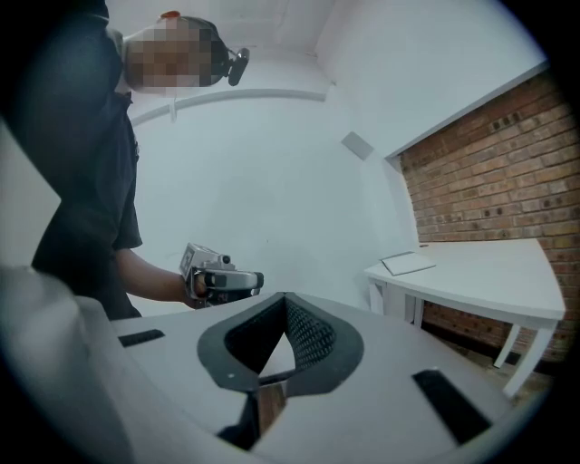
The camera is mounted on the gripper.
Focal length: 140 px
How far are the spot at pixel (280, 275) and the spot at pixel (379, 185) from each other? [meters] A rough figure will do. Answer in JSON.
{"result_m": 0.92}

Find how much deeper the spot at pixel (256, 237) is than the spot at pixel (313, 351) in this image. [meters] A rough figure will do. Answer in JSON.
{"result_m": 0.65}

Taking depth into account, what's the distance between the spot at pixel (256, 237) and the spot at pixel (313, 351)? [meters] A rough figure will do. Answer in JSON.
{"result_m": 0.68}

